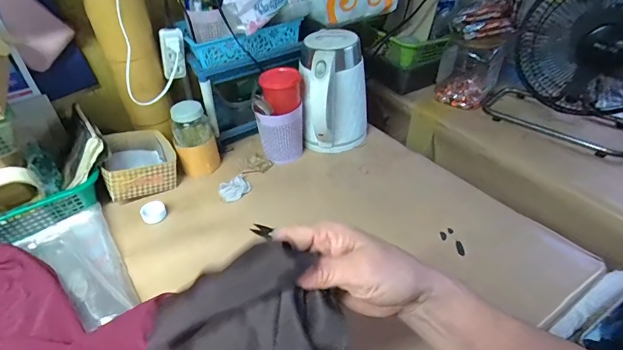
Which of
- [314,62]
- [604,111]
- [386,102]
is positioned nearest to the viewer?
[314,62]

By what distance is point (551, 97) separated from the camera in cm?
85.0

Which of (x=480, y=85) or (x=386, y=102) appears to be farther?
(x=386, y=102)

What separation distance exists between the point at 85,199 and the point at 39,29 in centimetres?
32.1

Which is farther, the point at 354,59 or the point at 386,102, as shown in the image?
the point at 386,102

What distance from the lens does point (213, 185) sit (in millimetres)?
739

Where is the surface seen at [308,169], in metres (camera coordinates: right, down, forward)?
(-0.008, -0.011, 0.779)

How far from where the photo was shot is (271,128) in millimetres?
735

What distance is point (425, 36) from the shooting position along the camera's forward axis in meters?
1.011

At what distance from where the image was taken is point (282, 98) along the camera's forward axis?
696 mm

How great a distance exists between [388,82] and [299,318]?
2.919 feet

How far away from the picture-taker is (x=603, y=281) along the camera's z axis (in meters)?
0.601

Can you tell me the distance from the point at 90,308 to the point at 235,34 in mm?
525

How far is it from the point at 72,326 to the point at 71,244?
0.170 m

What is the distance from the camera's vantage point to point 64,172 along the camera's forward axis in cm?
66.8

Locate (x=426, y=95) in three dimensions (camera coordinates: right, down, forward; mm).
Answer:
(292, -204, 993)

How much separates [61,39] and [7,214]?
0.334m

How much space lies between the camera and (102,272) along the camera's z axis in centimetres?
54.7

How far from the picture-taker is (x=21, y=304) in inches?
19.42

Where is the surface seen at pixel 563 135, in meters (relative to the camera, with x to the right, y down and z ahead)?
(0.538, -0.085, 0.853)

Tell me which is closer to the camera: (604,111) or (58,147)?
(58,147)

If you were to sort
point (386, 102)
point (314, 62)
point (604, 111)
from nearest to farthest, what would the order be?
1. point (314, 62)
2. point (604, 111)
3. point (386, 102)

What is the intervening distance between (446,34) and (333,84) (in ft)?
1.333
